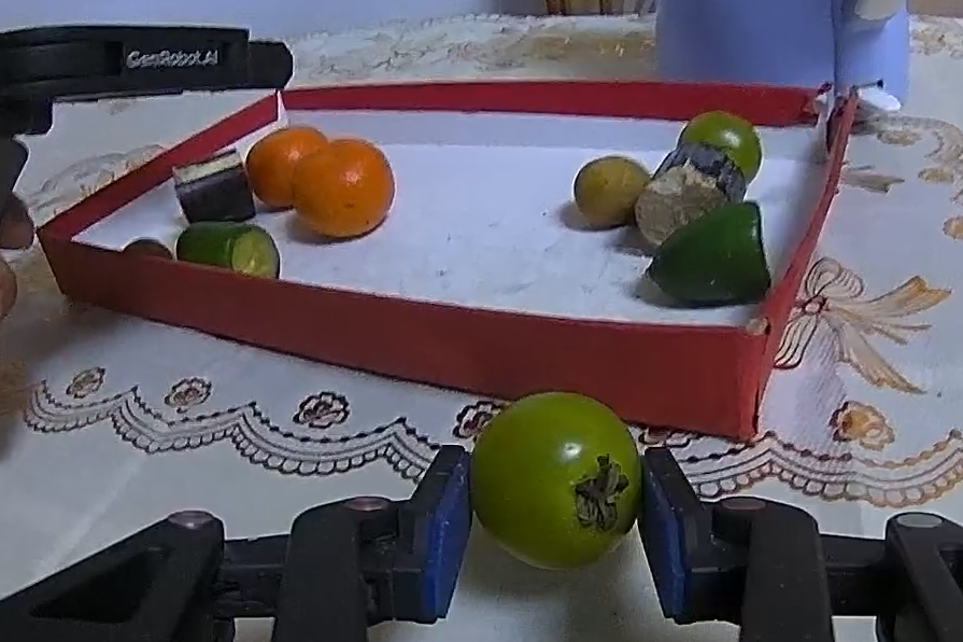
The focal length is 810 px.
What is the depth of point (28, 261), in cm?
37.5
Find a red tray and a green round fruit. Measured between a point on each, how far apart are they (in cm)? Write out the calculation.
Red tray: at (415, 320), depth ≈ 22.2 cm
Green round fruit: at (553, 480), depth ≈ 12.6 cm
Difference in the image plane ≈ 4.3 cm
Depth difference = 22.2 − 12.6 = 9.6 cm
Distance = √(difference in the image plane² + depth difference²) = √(4.3² + 9.6²) = 10.5 cm
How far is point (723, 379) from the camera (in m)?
0.196
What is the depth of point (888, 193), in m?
0.323
